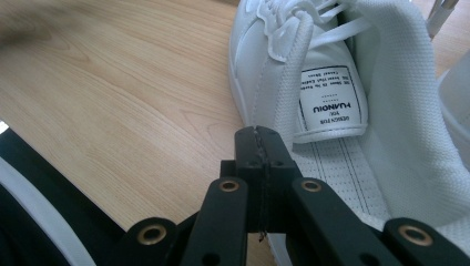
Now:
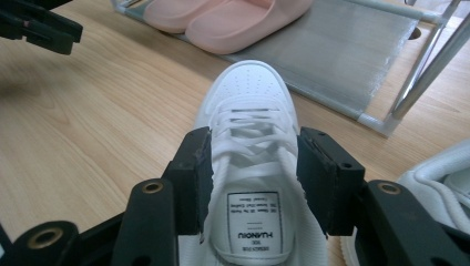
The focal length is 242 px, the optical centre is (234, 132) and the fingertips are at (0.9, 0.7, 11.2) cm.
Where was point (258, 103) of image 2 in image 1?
out of view
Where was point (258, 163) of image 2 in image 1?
[331, 28]
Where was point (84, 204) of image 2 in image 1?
[124, 128]
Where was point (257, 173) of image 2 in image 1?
[330, 39]
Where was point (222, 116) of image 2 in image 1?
[273, 1]
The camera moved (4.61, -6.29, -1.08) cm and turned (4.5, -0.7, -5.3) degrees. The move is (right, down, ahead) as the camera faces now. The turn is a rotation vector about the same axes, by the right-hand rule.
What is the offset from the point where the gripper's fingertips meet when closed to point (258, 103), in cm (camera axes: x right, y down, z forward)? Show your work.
Match in image 1: out of view, so can't triangulate
Depth ≈ 19.4 cm
Right of the camera = (x - centre x) × depth / focal length = (258 - 234) × 19.4 / 242 = 1.9 cm
Down from the camera = (y - centre y) × depth / focal length = (103 - 132) × 19.4 / 242 = -2.3 cm
From the fingertips = (right, down, depth) - fingertips = (1.9, -2.3, 19.4) - (0.9, 0.7, 11.2) = (1.0, -3.0, 8.2) cm
Between the fingers? no
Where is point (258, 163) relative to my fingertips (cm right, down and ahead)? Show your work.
Match in image 1: (331, 28)
Lens distortion: small
With the camera's turn undone = (331, 28) rotated by (-4.5, 0.7, 5.3) degrees = (340, 59)
Parallax in y = 59 - 163 = -104 px
Pixels from centre = 59 - 132 = -73 px
Depth = (focal length × move down - pixels from centre × move ahead) / parallax = (242 × (-6.29) - (-73) × (-1.08)) / (-104) = (-1522.18 - 78.84) / (-104) = -1601.02 / (-104) = 15.4 cm
Right of the camera = (x - centre x) × depth / focal length = (258 - 234) × 15.4 / 242 = 1.5 cm
Down from the camera = (y - centre y) × depth / focal length = (163 - 132) × 15.4 / 242 = 2.0 cm
From the fingertips = (right, down, depth) - fingertips = (1.5, 2.0, 15.4) - (0.9, 0.7, 11.2) = (0.6, 1.3, 4.2) cm
Between the fingers? no
